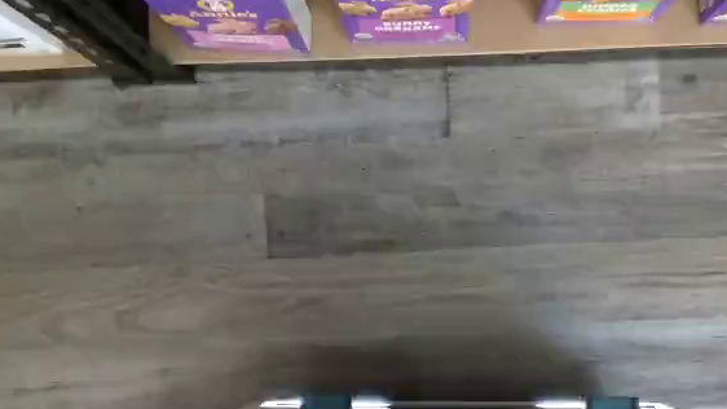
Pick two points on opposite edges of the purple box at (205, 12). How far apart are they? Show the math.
Physical span ≈ 14.6 cm
Endpoints: (151, 12), (298, 12)
Span in pixels = 298 − 151 = 147 px
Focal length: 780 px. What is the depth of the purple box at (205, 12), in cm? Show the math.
Depth = focal length × physical span / span in pixels = 780 × 14.6 / 147 = 77.5 cm
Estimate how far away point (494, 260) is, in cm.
98.5
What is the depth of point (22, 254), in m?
1.003
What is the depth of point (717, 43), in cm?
92.5
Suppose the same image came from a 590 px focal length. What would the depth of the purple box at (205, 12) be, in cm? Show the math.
Depth = focal length × physical span / span in pixels = 590 × 14.6 / 147 = 58.6 cm
